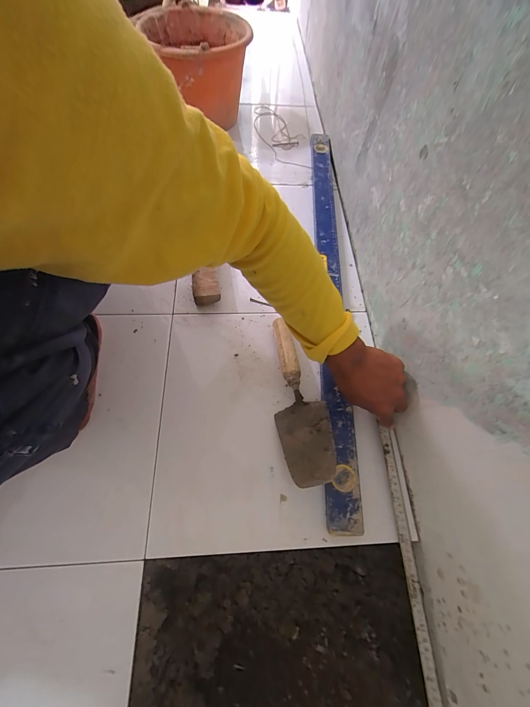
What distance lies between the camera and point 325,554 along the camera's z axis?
0.427 m

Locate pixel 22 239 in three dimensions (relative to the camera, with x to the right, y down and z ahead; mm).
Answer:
(-128, -60, 141)

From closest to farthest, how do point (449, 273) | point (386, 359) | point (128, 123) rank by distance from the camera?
point (128, 123)
point (449, 273)
point (386, 359)

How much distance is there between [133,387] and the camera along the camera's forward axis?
0.482 m

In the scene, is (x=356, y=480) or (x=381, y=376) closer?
(x=381, y=376)

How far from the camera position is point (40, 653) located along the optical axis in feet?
1.109

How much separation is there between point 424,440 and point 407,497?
0.107 m

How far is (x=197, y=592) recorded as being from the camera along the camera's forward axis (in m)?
0.393

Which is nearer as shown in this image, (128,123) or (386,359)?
(128,123)

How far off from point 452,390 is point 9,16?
1.437ft

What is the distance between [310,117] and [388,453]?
3.601ft

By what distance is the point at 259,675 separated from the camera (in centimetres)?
37.6

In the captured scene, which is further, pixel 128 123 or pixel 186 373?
pixel 186 373

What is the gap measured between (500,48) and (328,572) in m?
0.677

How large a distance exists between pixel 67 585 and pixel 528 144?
720 mm

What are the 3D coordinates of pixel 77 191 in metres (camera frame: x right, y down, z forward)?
(-0.094, -0.081, 0.134)

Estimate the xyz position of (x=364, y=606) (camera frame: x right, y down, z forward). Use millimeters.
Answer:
(148, 378, 411)

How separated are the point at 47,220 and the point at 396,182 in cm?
50.7

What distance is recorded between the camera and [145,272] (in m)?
0.227

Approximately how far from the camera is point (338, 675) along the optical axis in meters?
0.377

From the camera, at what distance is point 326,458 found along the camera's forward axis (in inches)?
15.59

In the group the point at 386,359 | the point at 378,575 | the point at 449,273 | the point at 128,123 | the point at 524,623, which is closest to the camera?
the point at 128,123

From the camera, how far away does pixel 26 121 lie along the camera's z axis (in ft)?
0.335
